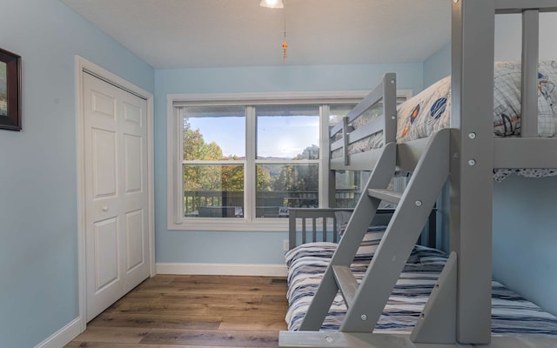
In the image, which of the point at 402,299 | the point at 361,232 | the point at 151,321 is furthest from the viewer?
the point at 151,321

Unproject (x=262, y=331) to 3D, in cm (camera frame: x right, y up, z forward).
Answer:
(-12, -115, 218)

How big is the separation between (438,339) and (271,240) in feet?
8.74

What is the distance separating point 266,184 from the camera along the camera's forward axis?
342 centimetres

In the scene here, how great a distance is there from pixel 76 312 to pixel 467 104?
2.68m

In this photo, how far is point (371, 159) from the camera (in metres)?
1.68

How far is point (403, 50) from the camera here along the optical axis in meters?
2.84

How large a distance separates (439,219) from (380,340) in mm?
2346

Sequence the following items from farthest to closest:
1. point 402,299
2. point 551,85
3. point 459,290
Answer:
point 402,299 > point 551,85 > point 459,290

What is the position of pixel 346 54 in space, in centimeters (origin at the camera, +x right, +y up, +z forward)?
(67, 118, 292)

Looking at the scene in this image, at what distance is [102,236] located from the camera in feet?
8.10

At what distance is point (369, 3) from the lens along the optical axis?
2035 millimetres

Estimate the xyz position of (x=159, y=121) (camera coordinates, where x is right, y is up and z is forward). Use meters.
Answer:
(-1.33, 0.59, 3.32)

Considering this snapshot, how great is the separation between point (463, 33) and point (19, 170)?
218 centimetres

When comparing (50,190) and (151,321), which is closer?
(50,190)

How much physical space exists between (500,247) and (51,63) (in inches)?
124

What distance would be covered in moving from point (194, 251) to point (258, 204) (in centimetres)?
89

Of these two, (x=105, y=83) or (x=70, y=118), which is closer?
(x=70, y=118)

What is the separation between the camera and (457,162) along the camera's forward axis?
2.37 feet

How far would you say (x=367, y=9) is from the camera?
2.11 metres

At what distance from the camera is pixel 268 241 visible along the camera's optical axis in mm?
3311

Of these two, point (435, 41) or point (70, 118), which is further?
point (435, 41)

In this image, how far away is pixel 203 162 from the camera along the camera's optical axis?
3.44 meters
